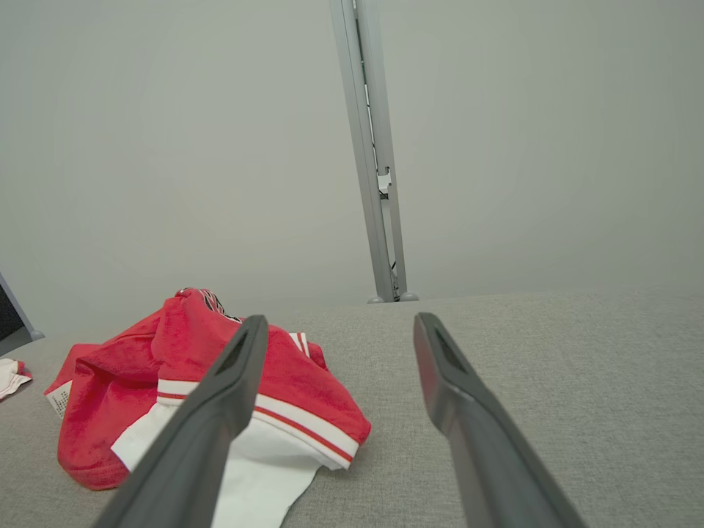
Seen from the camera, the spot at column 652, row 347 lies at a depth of 30.9 cm.
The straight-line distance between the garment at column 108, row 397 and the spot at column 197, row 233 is 55.9 cm.
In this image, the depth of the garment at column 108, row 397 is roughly 27.6 cm.
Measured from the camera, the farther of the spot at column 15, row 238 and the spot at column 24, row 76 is the spot at column 15, row 238.
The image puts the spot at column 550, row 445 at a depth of 22.8 cm.
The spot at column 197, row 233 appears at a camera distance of 78.7 cm.
